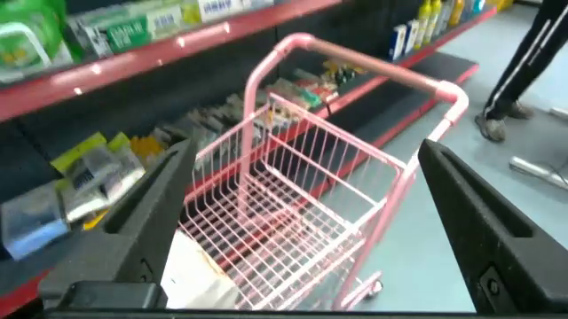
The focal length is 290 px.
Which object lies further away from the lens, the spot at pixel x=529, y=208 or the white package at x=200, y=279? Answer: Farther: the spot at pixel x=529, y=208
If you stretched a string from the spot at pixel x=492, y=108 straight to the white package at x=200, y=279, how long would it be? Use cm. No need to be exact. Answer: Just about 223 cm.
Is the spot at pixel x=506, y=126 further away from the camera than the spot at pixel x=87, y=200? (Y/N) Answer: Y
